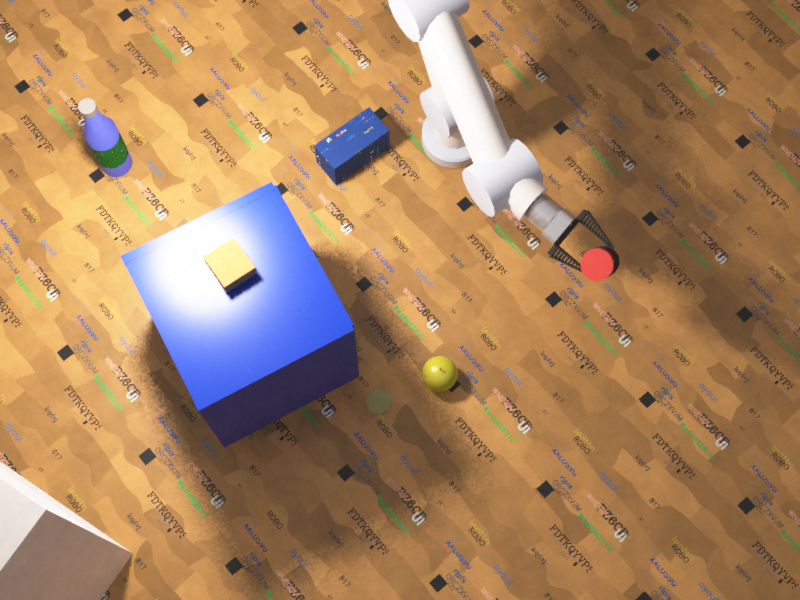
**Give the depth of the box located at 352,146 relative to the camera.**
about 7.1 feet

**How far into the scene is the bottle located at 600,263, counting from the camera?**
about 6.2 feet

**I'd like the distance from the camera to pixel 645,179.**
about 7.4 feet

